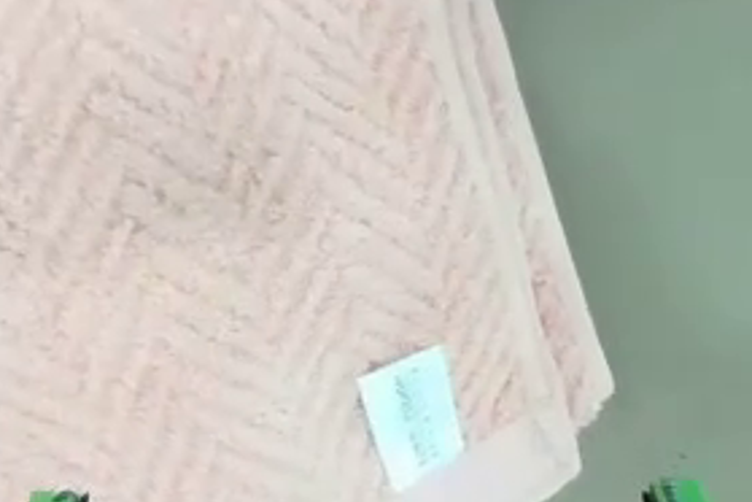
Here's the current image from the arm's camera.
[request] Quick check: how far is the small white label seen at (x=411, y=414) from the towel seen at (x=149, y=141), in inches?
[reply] 4.1 in
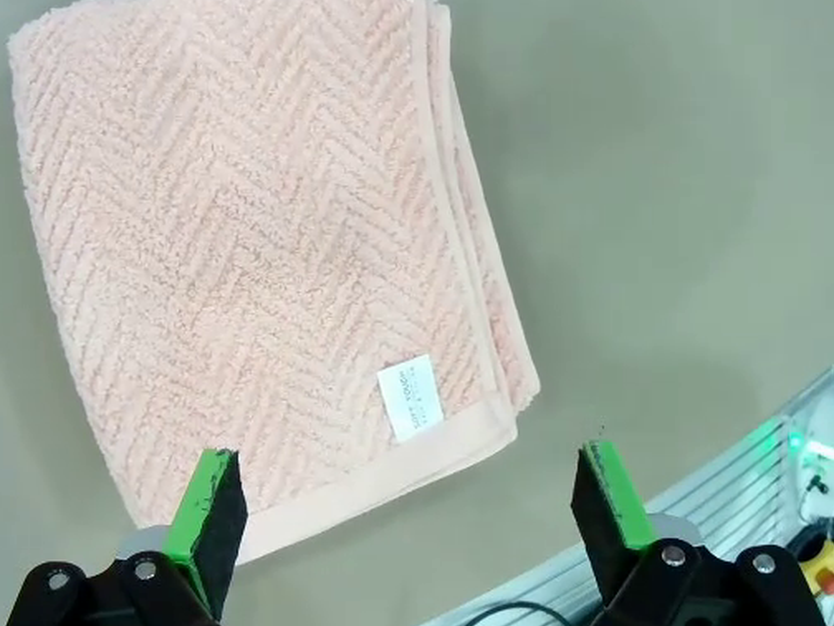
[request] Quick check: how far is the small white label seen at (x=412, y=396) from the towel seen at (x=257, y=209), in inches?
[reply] 4.3 in
